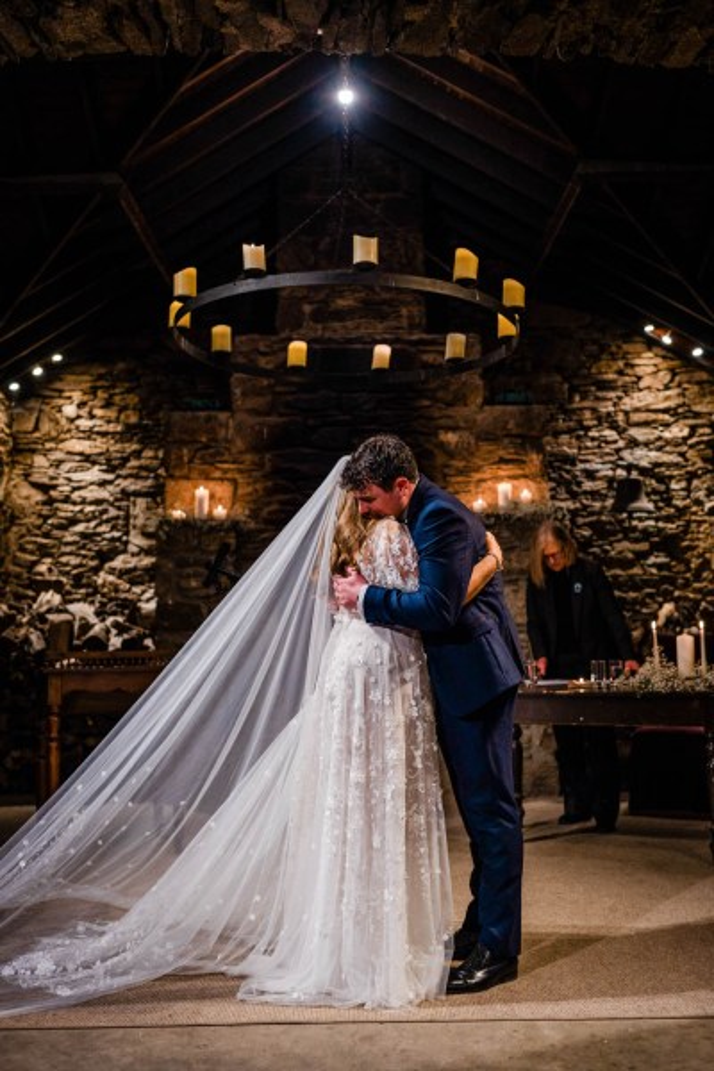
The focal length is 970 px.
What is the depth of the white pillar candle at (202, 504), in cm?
790.6
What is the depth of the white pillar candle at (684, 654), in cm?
437.5
